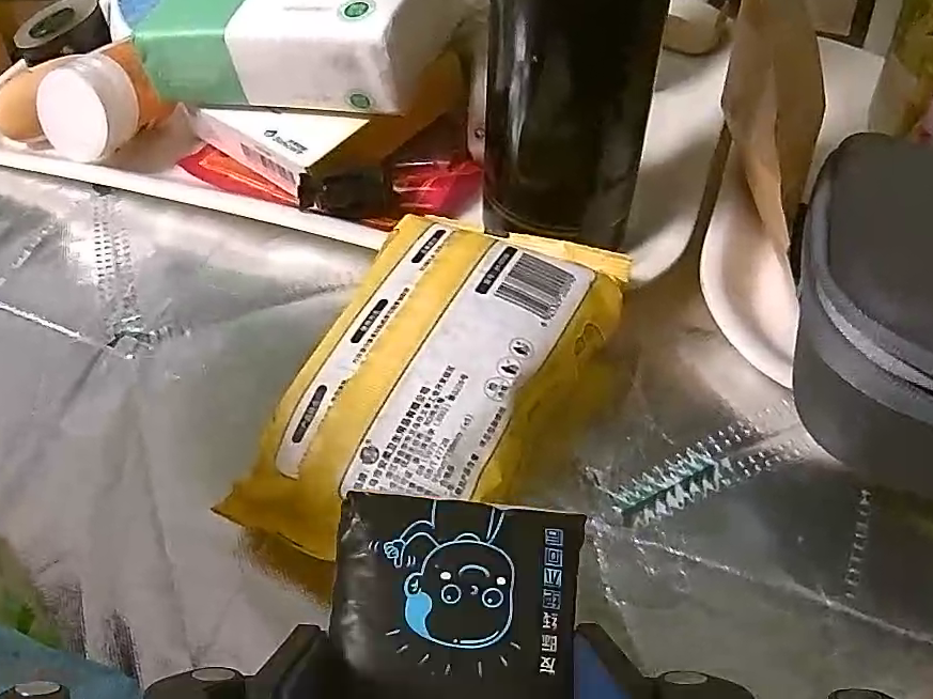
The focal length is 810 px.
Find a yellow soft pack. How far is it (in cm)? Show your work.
Position in the image: (446, 372)
Opposite edges: (333, 327), (529, 455)
Size in the image = √((529 − 333)² + (455 − 327)²) = 234 px
True size ≈ 7.7 cm
Depth = focal length × true size / size in the image = 810 × 7.7 / 234 = 26.7 cm
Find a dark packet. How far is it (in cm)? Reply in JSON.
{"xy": [451, 608], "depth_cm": 13.8}
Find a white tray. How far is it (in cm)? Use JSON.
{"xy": [683, 130], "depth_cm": 37.0}
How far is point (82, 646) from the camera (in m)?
0.25
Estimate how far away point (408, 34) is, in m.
0.30
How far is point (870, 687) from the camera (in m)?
0.23
